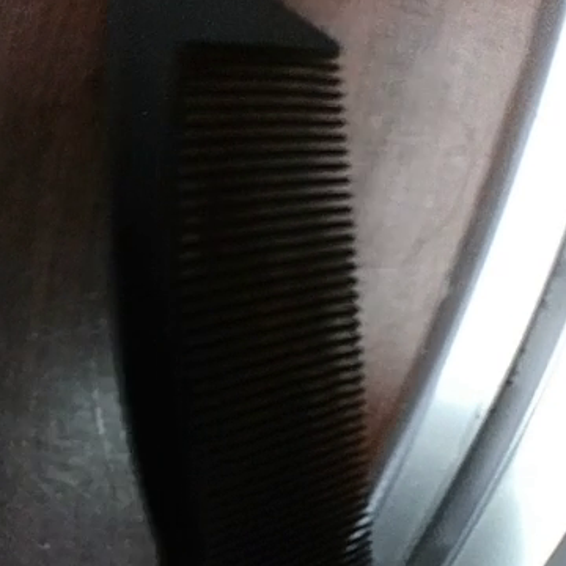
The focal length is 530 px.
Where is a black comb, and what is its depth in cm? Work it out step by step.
Pixel: (242, 359)
Edge pixels: (119, 332), (358, 317)
Size in pixels = √((358 - 119)² + (332 - 317)²) = 239 px
True size ≈ 3.5 cm
Depth = focal length · true size / size in pixels = 530 · 3.5 / 239 = 7.8 cm
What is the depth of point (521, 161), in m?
0.069
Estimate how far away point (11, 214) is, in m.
0.074
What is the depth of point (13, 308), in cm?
7.8
